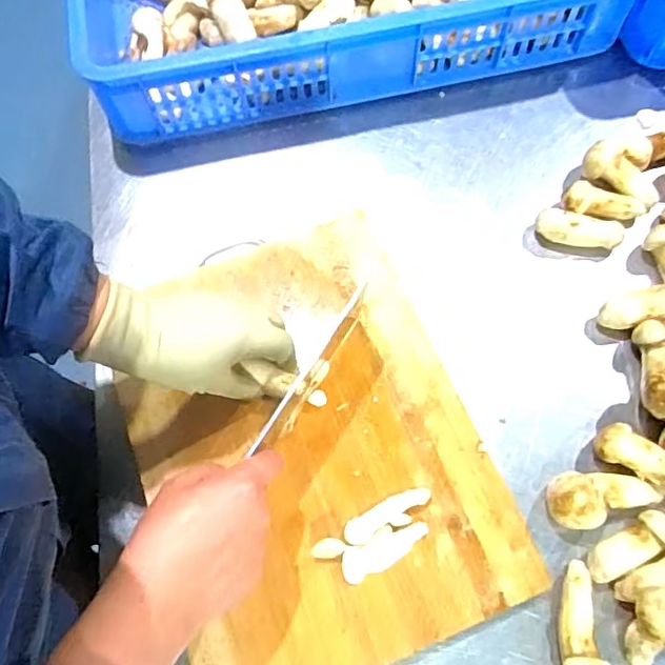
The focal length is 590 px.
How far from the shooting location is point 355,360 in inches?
20.84

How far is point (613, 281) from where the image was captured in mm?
575

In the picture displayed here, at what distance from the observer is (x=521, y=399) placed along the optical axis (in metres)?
0.53

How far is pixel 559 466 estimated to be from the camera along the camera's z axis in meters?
0.51

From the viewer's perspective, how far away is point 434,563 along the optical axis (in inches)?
18.25

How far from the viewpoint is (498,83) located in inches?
26.82

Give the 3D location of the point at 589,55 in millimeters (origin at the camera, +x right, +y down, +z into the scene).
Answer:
(294, -317, 672)

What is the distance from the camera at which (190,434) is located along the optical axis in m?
0.52

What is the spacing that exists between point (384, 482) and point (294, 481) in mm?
76

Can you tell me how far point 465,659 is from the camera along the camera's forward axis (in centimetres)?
45.5

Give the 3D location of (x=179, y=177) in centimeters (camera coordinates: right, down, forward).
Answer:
(-16.6, -16.8, 63.8)

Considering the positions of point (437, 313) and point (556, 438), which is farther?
point (437, 313)

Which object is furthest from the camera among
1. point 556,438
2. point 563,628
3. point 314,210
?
point 314,210

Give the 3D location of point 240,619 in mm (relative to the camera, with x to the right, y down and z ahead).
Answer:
(-72, 225, 461)

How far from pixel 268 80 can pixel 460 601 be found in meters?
0.53

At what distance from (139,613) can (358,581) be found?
0.647ft

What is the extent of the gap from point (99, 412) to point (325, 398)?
22.0 centimetres

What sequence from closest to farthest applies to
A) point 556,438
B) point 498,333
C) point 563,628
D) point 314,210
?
point 563,628 < point 556,438 < point 498,333 < point 314,210

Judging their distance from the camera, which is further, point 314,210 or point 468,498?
point 314,210

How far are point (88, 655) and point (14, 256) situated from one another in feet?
0.74

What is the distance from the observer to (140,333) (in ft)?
1.33

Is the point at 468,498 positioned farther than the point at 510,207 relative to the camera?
No

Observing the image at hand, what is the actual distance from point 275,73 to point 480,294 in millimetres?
311
